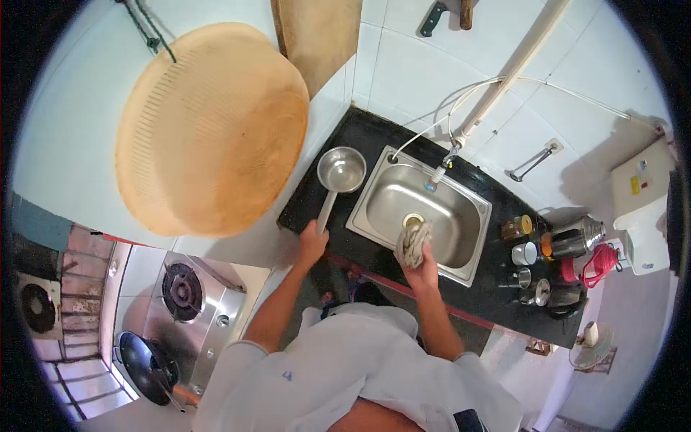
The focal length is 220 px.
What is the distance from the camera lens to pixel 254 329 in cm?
39.5

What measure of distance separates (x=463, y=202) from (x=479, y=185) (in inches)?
4.48

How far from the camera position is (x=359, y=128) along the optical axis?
781 mm

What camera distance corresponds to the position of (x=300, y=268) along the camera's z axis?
0.517m

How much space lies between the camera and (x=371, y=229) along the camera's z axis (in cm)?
72.4

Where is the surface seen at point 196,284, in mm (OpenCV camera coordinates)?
(-539, 230, 629)

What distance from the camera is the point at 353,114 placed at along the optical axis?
30.56 inches

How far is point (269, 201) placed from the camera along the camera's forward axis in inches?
12.27

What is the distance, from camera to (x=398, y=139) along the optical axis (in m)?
0.780

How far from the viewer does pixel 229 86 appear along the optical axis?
0.540ft

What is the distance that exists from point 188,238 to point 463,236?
0.962m

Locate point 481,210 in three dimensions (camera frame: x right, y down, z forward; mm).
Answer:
(526, -39, 756)

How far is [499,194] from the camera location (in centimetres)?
75.9

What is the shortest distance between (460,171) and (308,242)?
2.116 feet

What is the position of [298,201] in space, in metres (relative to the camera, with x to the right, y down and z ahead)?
(-0.161, -0.062, 0.706)

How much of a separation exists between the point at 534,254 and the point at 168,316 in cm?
142.4
